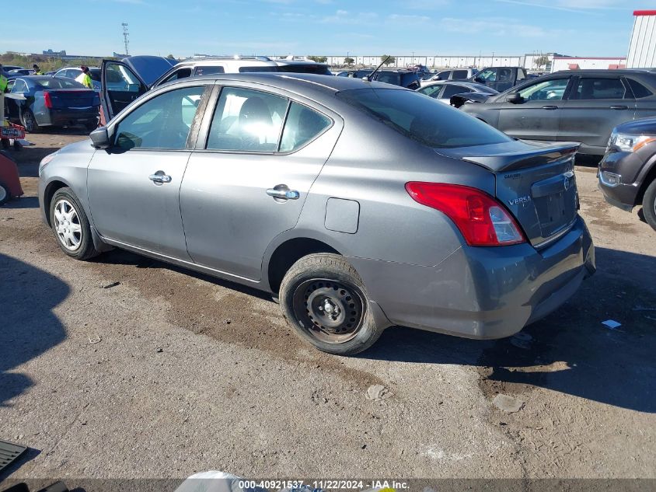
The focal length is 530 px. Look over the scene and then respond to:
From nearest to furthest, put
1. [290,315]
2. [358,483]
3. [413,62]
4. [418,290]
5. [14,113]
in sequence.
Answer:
[358,483] → [418,290] → [290,315] → [14,113] → [413,62]

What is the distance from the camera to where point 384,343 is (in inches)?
145

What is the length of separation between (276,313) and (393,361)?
1106mm

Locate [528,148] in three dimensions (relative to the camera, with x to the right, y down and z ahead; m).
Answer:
(1.29, -0.63, 3.43)

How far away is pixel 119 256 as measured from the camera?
5.37 m

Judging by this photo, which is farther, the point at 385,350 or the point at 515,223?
the point at 385,350

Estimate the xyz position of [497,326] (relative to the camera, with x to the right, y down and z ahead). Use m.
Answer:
(0.91, 0.43, 2.88)

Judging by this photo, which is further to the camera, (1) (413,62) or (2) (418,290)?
(1) (413,62)

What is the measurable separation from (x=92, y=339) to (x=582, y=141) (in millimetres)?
8641

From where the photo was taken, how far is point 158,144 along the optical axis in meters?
4.29

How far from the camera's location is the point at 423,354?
11.7 feet

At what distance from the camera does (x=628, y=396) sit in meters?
3.06

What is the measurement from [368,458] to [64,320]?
8.62 feet

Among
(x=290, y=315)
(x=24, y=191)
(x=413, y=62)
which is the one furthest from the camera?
(x=413, y=62)

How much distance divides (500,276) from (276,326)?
1784mm

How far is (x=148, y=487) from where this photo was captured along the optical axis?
2.42 meters

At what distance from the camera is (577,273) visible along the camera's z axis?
3404mm

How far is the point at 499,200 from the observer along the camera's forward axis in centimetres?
282

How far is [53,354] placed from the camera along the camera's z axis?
352 cm

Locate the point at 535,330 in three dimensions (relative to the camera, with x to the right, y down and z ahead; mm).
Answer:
(1482, 604, 3800)

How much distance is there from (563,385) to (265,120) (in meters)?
2.56

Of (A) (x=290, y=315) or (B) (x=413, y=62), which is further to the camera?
(B) (x=413, y=62)

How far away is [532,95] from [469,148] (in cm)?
779
